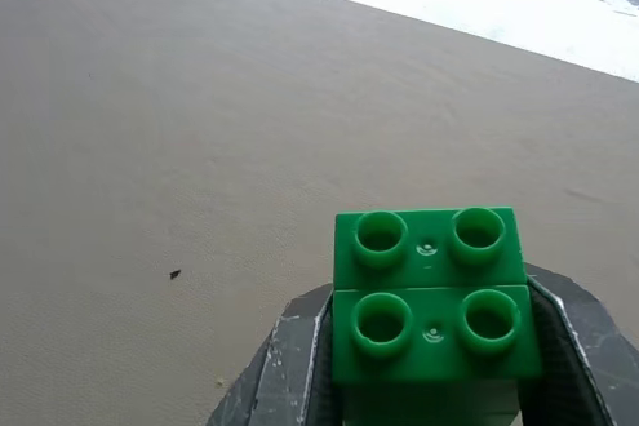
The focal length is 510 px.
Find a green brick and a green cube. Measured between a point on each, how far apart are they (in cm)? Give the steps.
Green brick: pixel (433, 257), depth ~ 8.3 cm
Green cube: pixel (435, 341), depth ~ 7.5 cm
Gap in the image plane ~ 1.3 cm
Depth gap = 8.3 - 7.5 = 0.8 cm
Straight-line distance = sqrt(gap in the image plane**2 + depth gap**2) = sqrt(1.3**2 + 0.8**2) = 1.5 cm
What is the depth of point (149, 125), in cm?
15.3
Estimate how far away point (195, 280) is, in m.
0.12
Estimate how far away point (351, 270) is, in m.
0.08
